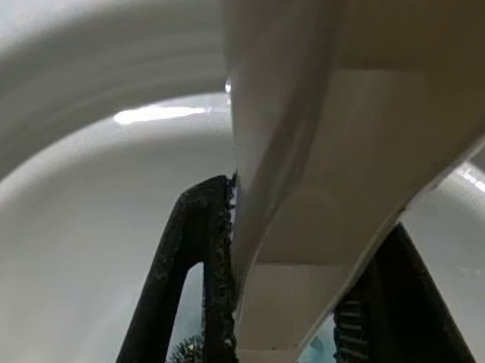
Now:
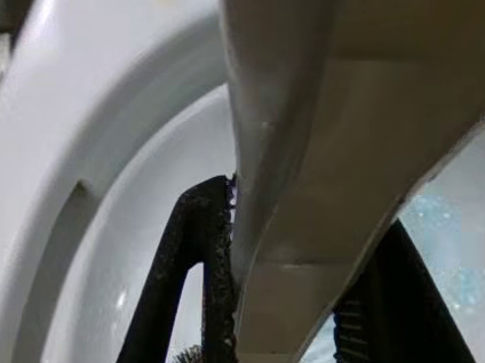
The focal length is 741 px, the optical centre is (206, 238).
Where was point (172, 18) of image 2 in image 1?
out of view
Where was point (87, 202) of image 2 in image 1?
out of view
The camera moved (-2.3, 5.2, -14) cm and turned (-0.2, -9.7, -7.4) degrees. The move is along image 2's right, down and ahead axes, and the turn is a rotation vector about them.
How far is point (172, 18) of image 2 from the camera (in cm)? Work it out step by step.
Match in image 1: out of view, so can't triangulate
Depth ≈ 37.7 cm
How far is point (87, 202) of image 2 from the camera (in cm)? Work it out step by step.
Match in image 1: out of view, so can't triangulate
Depth ≈ 40.2 cm
